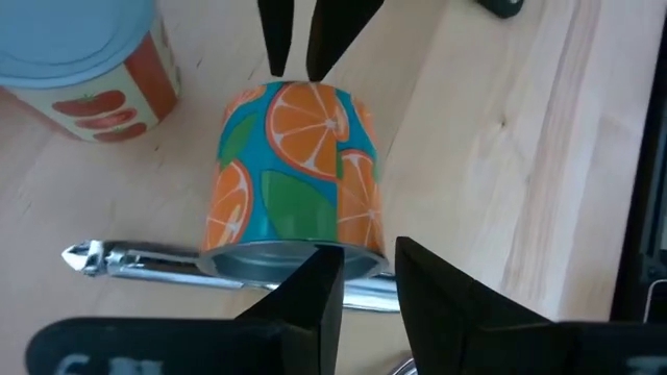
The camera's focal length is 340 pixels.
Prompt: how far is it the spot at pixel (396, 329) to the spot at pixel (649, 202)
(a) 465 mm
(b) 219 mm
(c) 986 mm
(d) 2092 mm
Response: (b)

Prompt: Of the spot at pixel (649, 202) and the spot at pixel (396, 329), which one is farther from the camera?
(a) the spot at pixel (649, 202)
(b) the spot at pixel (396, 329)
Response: (a)

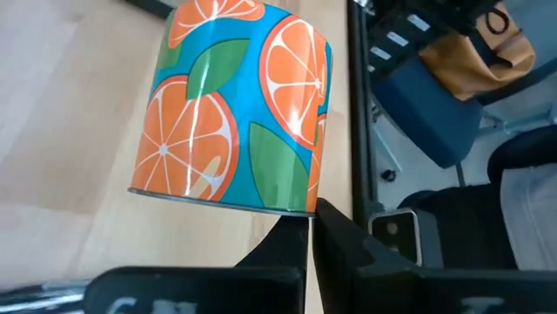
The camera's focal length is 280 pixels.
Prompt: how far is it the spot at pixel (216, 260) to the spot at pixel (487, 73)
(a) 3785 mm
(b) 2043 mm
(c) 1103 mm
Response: (c)

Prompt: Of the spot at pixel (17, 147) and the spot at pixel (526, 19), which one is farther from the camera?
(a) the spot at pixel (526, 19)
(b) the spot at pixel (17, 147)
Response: (a)

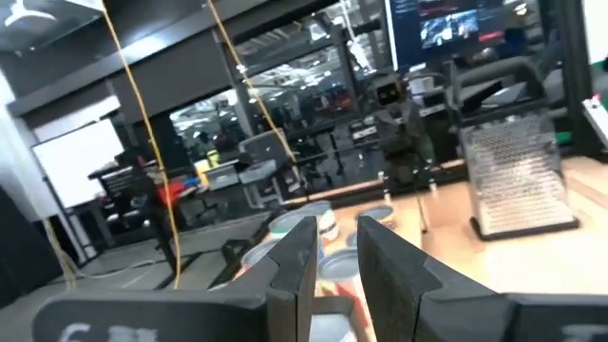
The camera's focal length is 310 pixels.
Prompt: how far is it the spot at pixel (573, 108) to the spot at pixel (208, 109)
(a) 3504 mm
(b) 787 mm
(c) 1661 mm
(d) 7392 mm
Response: (a)

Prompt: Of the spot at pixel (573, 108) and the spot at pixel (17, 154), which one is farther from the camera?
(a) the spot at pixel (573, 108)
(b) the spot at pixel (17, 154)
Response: (b)

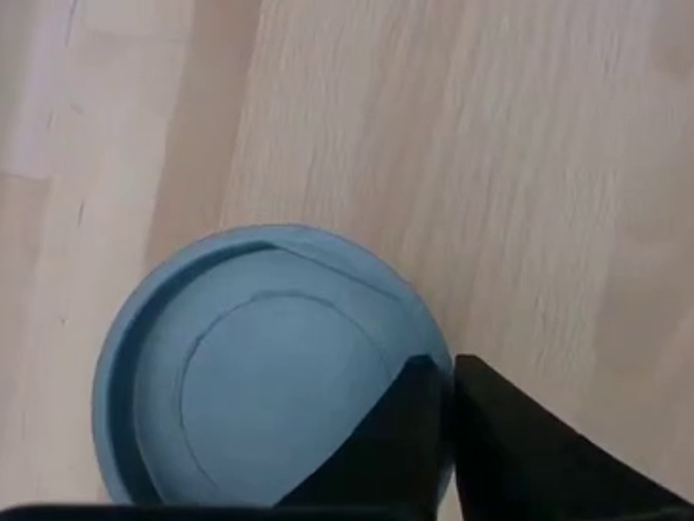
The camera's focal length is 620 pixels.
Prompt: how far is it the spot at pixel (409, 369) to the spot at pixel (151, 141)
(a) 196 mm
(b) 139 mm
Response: (a)

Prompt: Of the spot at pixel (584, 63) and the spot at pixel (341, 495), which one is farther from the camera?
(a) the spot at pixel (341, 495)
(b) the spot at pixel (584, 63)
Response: (b)

